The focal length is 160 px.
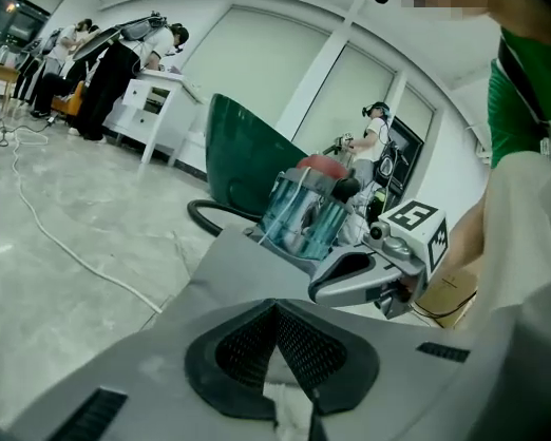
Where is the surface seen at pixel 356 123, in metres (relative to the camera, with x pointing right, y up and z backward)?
(0.985, 1.179, -1.655)

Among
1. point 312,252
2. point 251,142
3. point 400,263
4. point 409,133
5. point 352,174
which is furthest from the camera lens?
point 409,133

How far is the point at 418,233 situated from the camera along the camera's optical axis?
0.14 meters

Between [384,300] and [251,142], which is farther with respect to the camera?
[251,142]

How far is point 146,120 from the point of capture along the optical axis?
39.82 inches

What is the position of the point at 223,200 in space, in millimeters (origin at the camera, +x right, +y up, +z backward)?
(-354, 133, -1044)

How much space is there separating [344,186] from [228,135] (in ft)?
2.51

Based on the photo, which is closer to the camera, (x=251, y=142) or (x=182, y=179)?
(x=251, y=142)

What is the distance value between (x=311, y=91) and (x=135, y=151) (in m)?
2.01

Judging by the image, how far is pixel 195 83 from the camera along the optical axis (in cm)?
148.0

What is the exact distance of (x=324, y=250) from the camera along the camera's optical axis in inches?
22.35

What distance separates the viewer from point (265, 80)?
151.7 cm

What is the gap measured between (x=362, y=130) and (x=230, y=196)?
5.861ft

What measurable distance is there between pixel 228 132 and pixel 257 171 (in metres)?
0.29

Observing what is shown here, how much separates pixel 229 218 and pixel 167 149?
136.5 centimetres

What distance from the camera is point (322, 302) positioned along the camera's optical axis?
15.9cm

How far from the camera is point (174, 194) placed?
2.564 feet

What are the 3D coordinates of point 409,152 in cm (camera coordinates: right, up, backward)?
(190.2, 97.4, -178.6)

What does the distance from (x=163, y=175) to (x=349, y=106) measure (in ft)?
6.99

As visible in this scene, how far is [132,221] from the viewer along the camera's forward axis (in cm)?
38.5

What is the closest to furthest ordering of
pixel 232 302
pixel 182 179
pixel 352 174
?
pixel 232 302, pixel 352 174, pixel 182 179

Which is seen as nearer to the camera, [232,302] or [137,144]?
[232,302]

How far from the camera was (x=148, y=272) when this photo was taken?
0.27m
